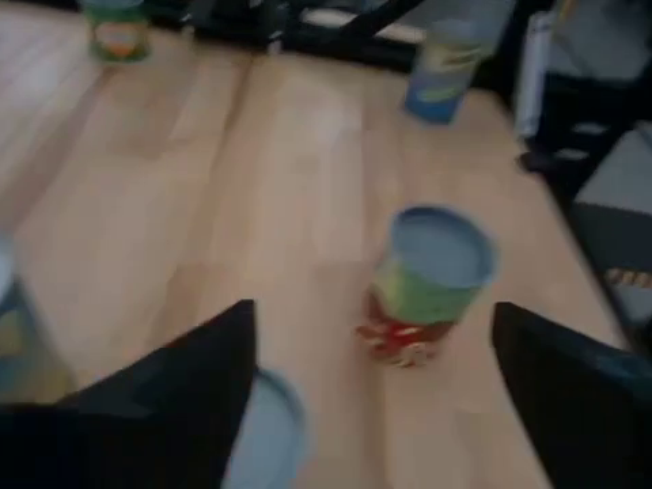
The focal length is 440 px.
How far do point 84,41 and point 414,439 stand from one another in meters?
0.534

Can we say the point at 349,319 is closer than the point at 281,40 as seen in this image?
Yes

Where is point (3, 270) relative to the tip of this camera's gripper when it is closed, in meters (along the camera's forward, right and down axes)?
(0.067, -0.141, -0.010)

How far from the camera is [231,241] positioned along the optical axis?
33.7cm

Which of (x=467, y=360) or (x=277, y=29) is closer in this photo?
(x=467, y=360)

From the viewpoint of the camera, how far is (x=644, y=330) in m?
0.315

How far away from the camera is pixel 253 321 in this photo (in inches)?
3.99

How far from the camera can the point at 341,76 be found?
0.560m

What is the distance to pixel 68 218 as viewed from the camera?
323 millimetres

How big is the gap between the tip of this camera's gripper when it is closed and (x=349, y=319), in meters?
0.200

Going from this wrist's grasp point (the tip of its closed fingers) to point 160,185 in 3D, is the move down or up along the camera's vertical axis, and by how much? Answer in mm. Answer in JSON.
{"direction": "up", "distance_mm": 68}

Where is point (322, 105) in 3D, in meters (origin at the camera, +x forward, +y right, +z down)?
(0.502, -0.004, -0.158)

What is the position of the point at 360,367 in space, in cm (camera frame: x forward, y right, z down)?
(28.3, 2.2, 7.9)

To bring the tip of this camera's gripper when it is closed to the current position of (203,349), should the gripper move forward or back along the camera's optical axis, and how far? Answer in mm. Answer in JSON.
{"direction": "back", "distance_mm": 32}

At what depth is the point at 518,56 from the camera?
0.573 m

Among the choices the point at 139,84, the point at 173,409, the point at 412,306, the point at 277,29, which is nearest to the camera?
the point at 173,409

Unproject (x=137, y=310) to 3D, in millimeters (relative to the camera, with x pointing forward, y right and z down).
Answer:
(282, -119, 42)

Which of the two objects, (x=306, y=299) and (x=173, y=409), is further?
(x=306, y=299)

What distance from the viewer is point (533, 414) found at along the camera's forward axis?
0.086 meters

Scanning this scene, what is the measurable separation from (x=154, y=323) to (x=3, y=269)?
111mm

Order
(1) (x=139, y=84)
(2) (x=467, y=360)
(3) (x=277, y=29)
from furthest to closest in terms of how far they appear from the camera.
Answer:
(3) (x=277, y=29), (1) (x=139, y=84), (2) (x=467, y=360)

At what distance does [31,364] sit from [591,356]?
0.210 meters

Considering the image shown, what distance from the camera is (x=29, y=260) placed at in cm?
29.3

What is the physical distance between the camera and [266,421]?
19.4cm

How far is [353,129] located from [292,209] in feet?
0.499

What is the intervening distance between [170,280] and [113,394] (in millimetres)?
253

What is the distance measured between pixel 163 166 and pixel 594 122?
1.968ft
